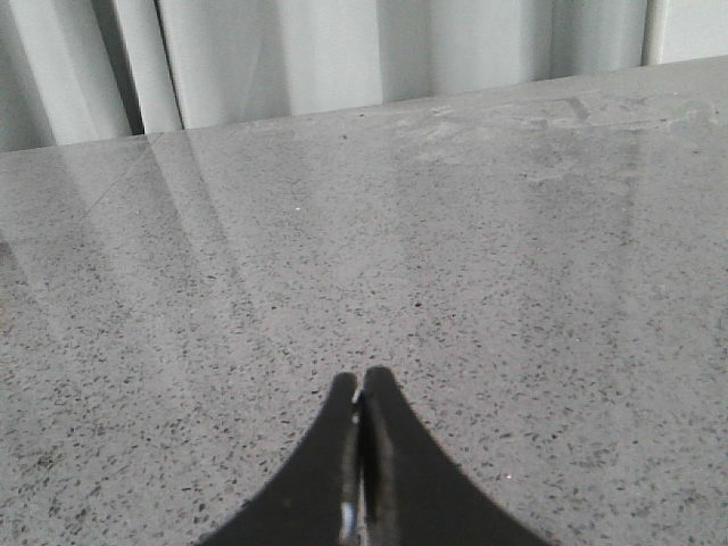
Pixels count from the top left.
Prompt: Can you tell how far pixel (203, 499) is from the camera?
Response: 19.1 cm.

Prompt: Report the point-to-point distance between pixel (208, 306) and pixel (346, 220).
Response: 11.6 cm.

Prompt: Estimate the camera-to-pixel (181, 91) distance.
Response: 62.0 cm.

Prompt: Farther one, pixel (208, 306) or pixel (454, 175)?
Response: Pixel (454, 175).

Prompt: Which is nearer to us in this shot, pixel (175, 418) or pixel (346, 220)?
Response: Pixel (175, 418).

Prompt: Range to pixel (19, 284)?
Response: 34.9 cm.

